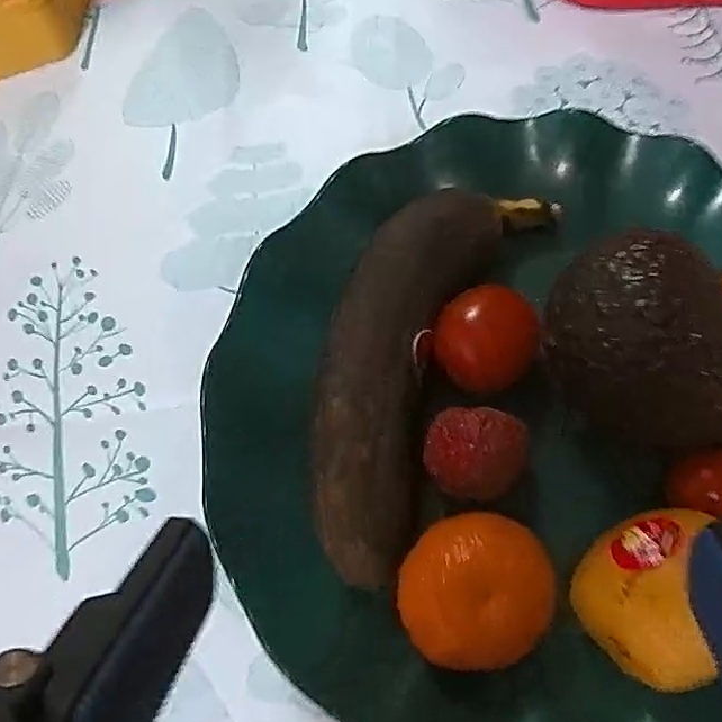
1. What displacement of the smaller red tomato at column 706, row 481, in camera-frame left/right, up/down and forward/back, would make it coincide with the cherry tomato at column 487, row 339? I need it in cm.
Left: 6.8 cm, up: 4.4 cm, forward: 1.1 cm.
2. So the gripper opens to 5 cm. Is the cherry tomato at column 487, row 339 too wide for it? Return a boolean.
False
3. I need the avocado at column 644, row 339 at the blackened banana at column 386, row 372. Do I move it left or right in the picture?
Left.
4. Which way, left or right, should the avocado at column 644, row 339 be dragged across the image to reach the mandarin at column 476, row 592?
Left.
5. Is the mandarin at column 476, row 592 located up or down from the smaller red tomato at column 706, row 481, as seen in the picture?
Down.
6. To head to the avocado at column 644, row 339, should the mandarin at column 476, row 592 move down or up in the image?
Up.
